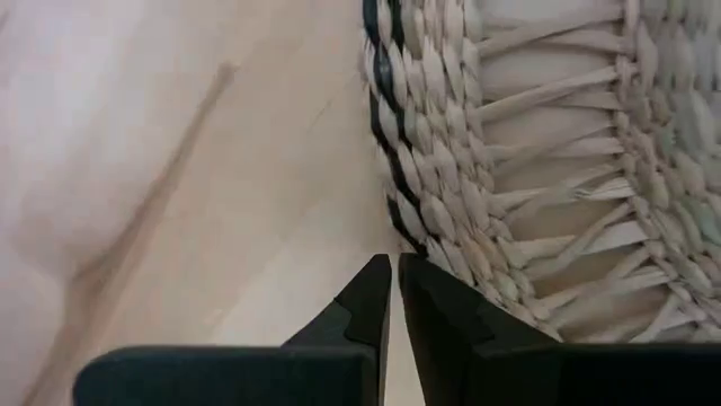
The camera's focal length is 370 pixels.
Input: Let me know the depth of pixel (425, 274). Use cm. Round it. Leave out the unit.
Output: 9
Input: Which sits further from the lens, pixel (101, 367) or pixel (523, 137)?
Output: pixel (523, 137)
Input: Quick one: depth of pixel (0, 122) (cm)? Round it. Leave out the unit.
Output: 13
Input: Tell me the distance between the camera and pixel (441, 250). Use cm. Round it. Leave out the unit.
Output: 10
